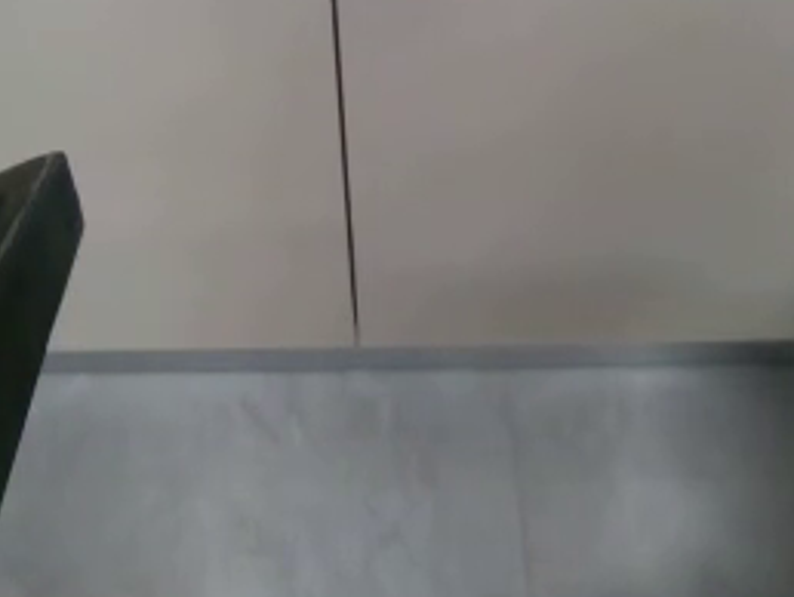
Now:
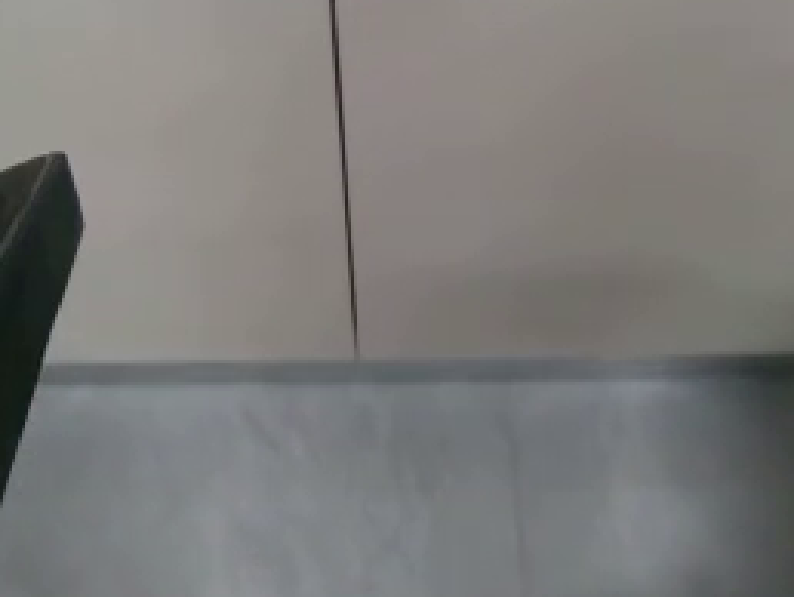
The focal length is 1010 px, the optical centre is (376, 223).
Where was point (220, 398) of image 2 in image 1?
[218, 388]
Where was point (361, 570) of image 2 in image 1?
[362, 562]
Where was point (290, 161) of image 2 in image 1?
[290, 140]
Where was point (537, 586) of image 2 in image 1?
[541, 578]
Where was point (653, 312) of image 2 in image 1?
[660, 297]
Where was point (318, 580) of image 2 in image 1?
[318, 571]
